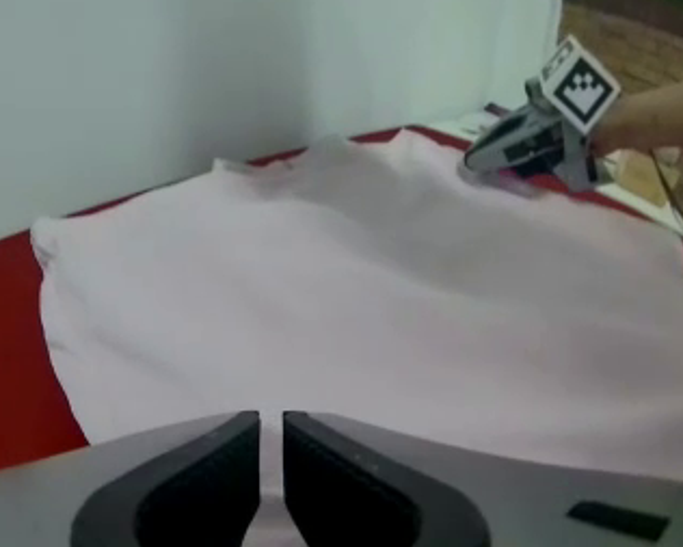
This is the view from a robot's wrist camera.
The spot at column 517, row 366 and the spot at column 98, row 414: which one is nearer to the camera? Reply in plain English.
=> Of the spot at column 517, row 366 and the spot at column 98, row 414, nearest the camera position is the spot at column 98, row 414.
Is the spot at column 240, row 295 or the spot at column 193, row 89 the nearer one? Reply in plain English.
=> Weighing the spot at column 240, row 295 against the spot at column 193, row 89 for camera distance, the nearer is the spot at column 240, row 295.
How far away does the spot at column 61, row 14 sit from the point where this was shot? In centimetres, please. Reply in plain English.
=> Seen from the camera, the spot at column 61, row 14 lies at a depth of 15.7cm.
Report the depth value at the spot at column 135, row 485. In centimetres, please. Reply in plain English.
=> Along the camera's viewing axis, the spot at column 135, row 485 is 5.6cm out.
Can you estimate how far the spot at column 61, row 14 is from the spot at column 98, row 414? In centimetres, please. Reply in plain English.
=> Taking depth into account, the spot at column 98, row 414 and the spot at column 61, row 14 are 30.7cm apart.
